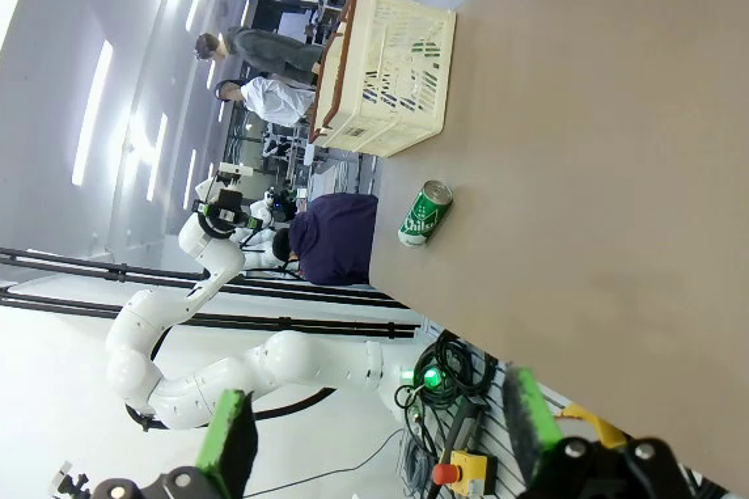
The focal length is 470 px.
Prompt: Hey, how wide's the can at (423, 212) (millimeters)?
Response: ~54 millimeters.

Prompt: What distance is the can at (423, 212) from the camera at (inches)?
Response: ~30.9 inches.

